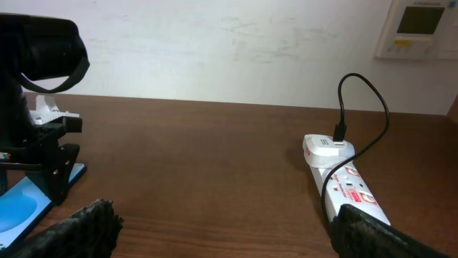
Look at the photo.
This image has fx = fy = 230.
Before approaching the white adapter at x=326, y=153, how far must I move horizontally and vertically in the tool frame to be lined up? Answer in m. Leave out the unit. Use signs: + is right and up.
(0.147, -0.105)
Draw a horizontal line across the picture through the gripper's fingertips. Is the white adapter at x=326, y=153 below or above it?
above
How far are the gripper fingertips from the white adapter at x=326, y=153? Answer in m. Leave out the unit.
0.290
